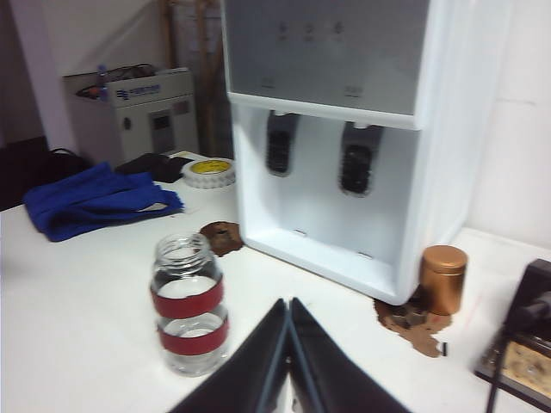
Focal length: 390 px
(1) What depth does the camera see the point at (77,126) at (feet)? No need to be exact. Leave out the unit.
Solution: 6
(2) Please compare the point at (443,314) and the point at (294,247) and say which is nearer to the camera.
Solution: point at (443,314)
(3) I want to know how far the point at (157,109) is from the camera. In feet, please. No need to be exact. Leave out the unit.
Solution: 6
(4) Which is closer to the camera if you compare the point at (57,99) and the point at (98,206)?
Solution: point at (98,206)
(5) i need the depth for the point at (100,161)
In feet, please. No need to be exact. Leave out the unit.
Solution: 6
